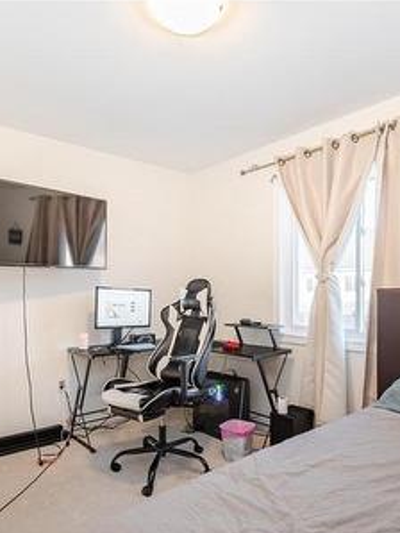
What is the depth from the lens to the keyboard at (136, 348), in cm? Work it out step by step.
Opposite edges: (113, 347), (155, 347)
Real span parallel to the image plane ≈ 33.6 cm
Apparent span = 155 - 113 = 42 px
Focal length ≈ 370 px
Distance = focal length * real span / apparent span = 370 * 33.6 / 42 = 296.0 cm
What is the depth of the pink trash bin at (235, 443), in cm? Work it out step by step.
Opposite edges: (236, 419), (236, 460)
Real span parallel to the image plane ≈ 28.1 cm
Apparent span = 460 - 419 = 41 px
Distance = focal length * real span / apparent span = 370 * 28.1 / 41 = 253.6 cm
